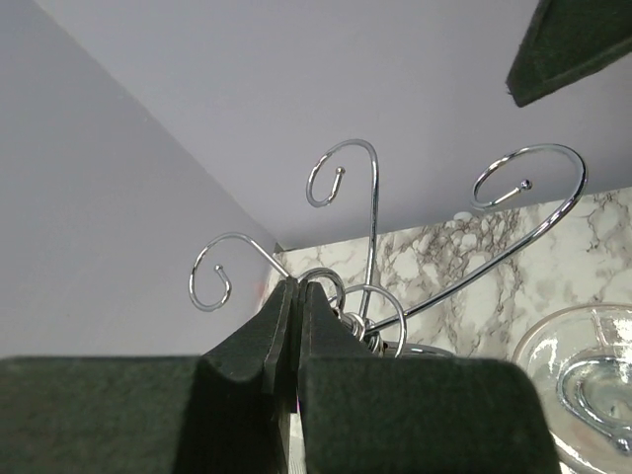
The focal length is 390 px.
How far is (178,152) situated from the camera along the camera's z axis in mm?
618

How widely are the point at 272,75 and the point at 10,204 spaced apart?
13.14 inches

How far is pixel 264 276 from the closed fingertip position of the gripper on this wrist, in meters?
0.605

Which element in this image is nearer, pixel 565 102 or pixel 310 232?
pixel 565 102

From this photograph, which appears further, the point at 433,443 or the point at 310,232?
the point at 310,232

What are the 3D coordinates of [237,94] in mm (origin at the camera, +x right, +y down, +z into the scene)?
(-113, -203, 531)

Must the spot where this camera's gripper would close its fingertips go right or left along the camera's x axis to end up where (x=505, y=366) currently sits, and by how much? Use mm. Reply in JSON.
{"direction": "right", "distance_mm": 23}

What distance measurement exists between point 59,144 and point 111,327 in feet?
0.759

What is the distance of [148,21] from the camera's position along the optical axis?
0.468 metres

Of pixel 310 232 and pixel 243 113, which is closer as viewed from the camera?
pixel 243 113

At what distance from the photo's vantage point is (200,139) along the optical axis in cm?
61.1

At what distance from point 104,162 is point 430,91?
429 mm

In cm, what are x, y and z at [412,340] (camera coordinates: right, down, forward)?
(12.5, 13.2, 51.9)

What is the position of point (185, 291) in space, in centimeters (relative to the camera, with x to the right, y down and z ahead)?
(-20.4, 7.6, 58.7)

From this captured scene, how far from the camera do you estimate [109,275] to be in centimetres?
49.0

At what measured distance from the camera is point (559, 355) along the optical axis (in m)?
0.412

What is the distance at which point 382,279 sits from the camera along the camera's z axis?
60.3 centimetres

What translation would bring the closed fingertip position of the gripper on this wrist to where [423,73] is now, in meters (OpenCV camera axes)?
(0.131, -0.220, 0.311)

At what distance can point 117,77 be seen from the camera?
0.538 m

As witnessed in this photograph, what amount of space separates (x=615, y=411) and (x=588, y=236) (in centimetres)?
21.3

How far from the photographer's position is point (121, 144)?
0.533 m

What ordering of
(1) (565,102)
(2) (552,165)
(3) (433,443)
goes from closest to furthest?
1. (3) (433,443)
2. (1) (565,102)
3. (2) (552,165)

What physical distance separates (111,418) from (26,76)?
559 millimetres

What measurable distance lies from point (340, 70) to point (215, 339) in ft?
1.446

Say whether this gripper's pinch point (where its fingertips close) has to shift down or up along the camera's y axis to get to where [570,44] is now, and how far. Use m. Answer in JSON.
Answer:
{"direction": "up", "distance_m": 0.085}

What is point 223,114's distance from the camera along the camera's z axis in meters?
0.562

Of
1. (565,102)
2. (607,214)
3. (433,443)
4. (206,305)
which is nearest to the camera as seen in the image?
(433,443)
